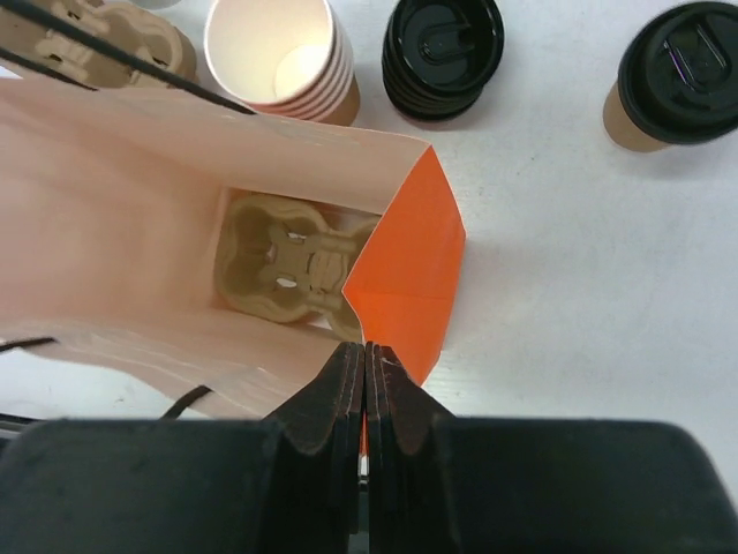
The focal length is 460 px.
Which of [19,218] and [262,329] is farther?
[262,329]

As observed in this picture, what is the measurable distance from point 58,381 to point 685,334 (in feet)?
2.05

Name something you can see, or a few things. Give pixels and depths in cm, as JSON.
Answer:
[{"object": "takeout coffee", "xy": [680, 75], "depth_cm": 27.8}, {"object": "moulded pulp cup carrier", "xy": [283, 260], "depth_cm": 39.2}]

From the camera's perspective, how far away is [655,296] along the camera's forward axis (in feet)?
1.24

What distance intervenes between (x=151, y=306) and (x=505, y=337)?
11.47 inches

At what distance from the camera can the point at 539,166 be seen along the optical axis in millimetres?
393

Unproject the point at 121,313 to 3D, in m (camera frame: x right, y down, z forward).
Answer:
(-0.164, 0.025, 0.301)

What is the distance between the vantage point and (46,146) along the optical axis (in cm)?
23.5

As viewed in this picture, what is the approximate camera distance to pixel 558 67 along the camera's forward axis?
38.8 cm

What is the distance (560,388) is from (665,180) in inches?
7.69

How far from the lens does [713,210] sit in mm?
367

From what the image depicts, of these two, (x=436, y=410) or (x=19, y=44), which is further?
(x=19, y=44)

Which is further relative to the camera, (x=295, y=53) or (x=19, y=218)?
(x=295, y=53)

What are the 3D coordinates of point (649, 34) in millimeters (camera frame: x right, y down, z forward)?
(180, -154, 286)

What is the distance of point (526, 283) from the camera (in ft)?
1.30

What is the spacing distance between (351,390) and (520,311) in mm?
330

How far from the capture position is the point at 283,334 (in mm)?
370

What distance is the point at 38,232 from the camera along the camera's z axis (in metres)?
0.24
